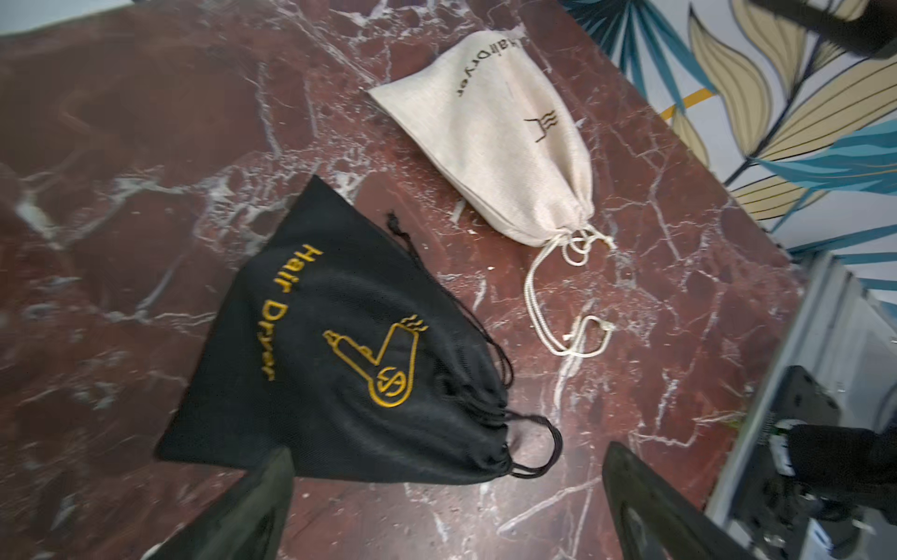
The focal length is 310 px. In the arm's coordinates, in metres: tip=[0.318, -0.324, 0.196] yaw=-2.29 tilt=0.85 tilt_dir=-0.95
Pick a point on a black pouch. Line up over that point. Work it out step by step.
Black pouch: pixel (340, 364)
Going straight down, the gripper lands at: (402, 428)
Gap right in the picture ≈ -0.041 m
Gap up in the picture ≈ 0.037 m
Picture right, in the arm's axes = (cos(yaw), sin(yaw)) = (cos(-2.29), sin(-2.29)) = (-0.659, -0.752)
Picture up, in the arm's axes = (-sin(yaw), cos(yaw)) = (0.752, -0.659)
Move = gap right × picture right + gap up × picture up = -0.041 × (-0.659, -0.752) + 0.037 × (0.752, -0.659) = (0.055, 0.006) m
New position = tip + move = (0.318, -0.324) + (0.055, 0.006) = (0.373, -0.318) m
Length of the move = √(0.055² + 0.006²) = 0.055 m
Already lined up (within 0.02 m)? 0.055 ≥ 0.02, so no
